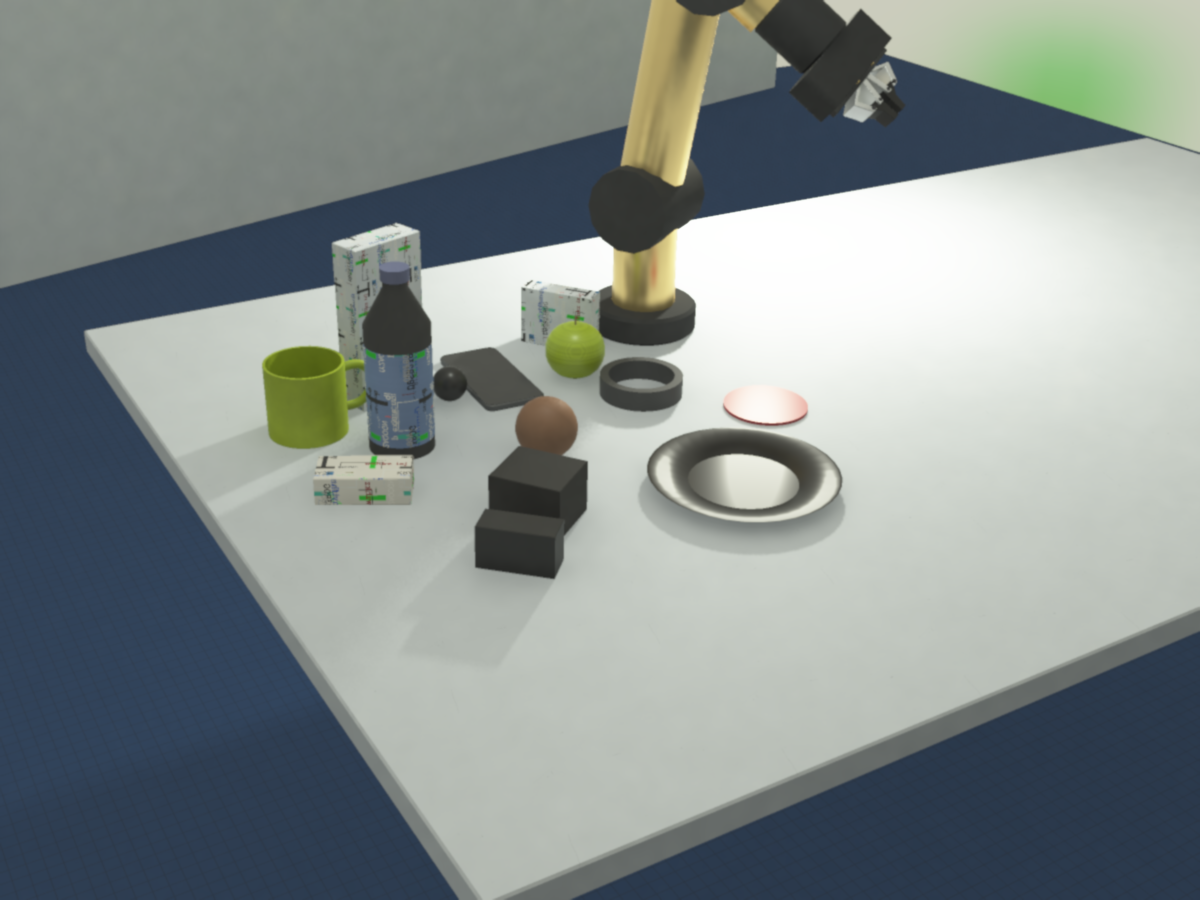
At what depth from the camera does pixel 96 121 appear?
438.6cm

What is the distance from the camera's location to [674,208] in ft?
5.57

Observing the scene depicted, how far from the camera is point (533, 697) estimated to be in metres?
1.15

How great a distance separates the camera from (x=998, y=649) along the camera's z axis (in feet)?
4.01

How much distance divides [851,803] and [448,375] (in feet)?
4.02

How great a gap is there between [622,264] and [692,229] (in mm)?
423

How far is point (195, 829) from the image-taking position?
2.33m

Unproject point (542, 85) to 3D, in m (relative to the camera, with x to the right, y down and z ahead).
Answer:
(-0.228, -1.445, 5.686)

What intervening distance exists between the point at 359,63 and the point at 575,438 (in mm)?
3859

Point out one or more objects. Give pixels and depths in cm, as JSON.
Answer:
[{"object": "mug", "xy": [308, 400], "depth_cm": 148.5}]

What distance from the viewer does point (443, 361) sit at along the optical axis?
169.5 centimetres

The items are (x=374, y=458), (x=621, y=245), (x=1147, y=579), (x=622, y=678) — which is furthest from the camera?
(x=621, y=245)

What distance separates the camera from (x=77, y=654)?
2740 mm

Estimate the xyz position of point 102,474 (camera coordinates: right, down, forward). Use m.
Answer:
(-1.164, 0.057, 3.356)

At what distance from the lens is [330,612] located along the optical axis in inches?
49.11

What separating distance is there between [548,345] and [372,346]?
275mm

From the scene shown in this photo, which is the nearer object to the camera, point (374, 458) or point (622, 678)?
point (622, 678)

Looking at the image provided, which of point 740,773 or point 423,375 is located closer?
point 740,773
